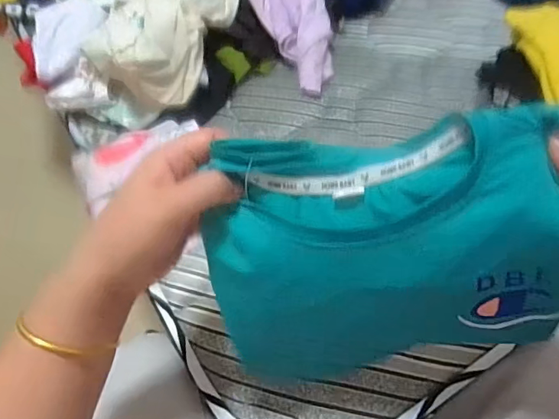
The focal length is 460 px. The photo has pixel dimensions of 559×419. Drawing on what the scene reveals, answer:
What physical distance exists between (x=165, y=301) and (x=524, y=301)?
0.357 metres

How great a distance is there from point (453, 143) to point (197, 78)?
0.408 m

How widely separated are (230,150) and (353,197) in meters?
0.091

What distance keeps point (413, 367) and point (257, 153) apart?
277 millimetres

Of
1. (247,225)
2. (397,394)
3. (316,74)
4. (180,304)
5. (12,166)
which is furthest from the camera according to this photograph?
(12,166)

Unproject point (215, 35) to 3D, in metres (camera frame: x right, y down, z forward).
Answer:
(-0.088, -0.242, 0.629)

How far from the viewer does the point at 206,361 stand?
48.1 centimetres

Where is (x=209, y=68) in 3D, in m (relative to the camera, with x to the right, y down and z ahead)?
(-0.096, -0.196, 0.633)

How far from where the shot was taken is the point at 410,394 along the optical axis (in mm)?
437

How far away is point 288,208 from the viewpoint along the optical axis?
30.5 cm

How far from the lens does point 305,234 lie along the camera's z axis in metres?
0.304

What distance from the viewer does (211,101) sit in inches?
24.83

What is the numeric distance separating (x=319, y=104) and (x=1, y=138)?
135.8 centimetres

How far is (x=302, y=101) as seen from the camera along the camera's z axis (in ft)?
2.019

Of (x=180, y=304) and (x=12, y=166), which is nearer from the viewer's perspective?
(x=180, y=304)

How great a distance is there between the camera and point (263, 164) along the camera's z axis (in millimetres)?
304

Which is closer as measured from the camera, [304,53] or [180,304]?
[180,304]

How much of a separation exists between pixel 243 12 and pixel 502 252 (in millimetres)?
521

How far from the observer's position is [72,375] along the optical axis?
1.036 feet

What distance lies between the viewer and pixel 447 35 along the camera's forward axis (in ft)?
2.223

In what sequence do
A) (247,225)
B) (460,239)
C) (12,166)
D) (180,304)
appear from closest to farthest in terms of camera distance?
(460,239), (247,225), (180,304), (12,166)

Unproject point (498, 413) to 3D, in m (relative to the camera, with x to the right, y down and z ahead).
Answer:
(0.222, 0.206, 0.454)

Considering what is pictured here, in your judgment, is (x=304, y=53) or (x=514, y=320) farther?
(x=304, y=53)
